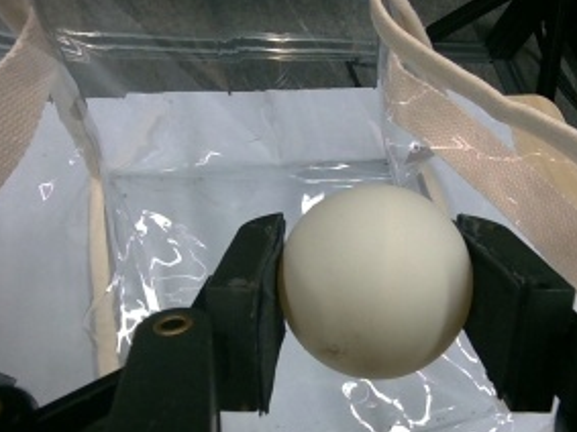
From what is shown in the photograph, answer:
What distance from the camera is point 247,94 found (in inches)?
14.10

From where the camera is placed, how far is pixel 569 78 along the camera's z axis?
1298 mm

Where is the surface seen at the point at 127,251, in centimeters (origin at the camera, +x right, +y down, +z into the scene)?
(-10.1, 2.3, 29.2)

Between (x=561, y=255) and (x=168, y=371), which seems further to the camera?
(x=561, y=255)

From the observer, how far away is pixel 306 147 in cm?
34.6

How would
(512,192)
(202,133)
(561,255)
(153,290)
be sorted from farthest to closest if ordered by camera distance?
1. (202,133)
2. (153,290)
3. (512,192)
4. (561,255)

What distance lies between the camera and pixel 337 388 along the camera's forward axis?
0.274 meters

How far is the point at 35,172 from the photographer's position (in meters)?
0.305

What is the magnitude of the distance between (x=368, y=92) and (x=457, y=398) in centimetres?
25.1

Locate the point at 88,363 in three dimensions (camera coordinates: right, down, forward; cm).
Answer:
(-11.3, 8.4, 26.3)

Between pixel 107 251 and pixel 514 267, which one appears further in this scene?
pixel 107 251

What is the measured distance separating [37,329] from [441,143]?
0.246 m

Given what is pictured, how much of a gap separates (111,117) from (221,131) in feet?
0.252

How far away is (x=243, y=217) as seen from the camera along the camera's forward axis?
31.5 centimetres

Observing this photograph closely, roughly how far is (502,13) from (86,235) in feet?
4.753

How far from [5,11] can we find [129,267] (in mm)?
177

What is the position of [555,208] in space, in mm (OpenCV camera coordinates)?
(116, -3, 181)

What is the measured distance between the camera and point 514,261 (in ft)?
0.242

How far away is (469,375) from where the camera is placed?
28.7cm

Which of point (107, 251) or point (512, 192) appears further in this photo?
point (107, 251)

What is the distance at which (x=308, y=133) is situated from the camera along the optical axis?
0.352 meters

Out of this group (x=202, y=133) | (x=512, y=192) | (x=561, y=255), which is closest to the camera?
(x=561, y=255)

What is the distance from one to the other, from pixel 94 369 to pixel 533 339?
254 millimetres
